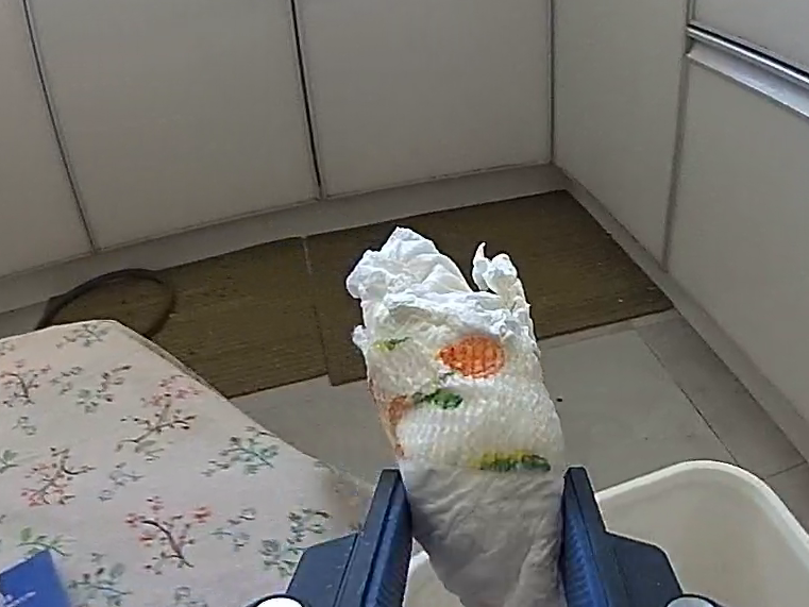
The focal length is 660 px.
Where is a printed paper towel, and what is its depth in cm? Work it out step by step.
Location: (469, 416)
Endpoints: (408, 491), (563, 441)
Size in the image = sqrt((563 - 408)^2 + (491 - 441)^2) = 163 px
True size: about 2.8 cm
Distance = focal length * true size / size in the image = 660 * 2.8 / 163 = 11.3 cm
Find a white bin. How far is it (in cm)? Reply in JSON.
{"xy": [761, 511], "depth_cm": 33.4}
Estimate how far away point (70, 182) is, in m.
0.88
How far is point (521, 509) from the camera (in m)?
0.11
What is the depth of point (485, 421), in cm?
10.8
